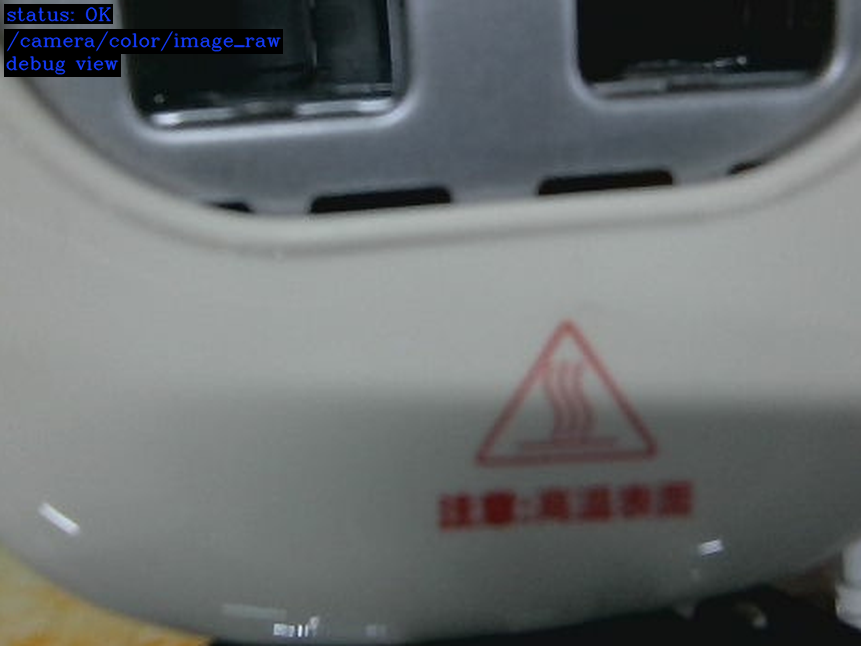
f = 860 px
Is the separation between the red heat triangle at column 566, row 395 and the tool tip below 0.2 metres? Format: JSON {"value": true}
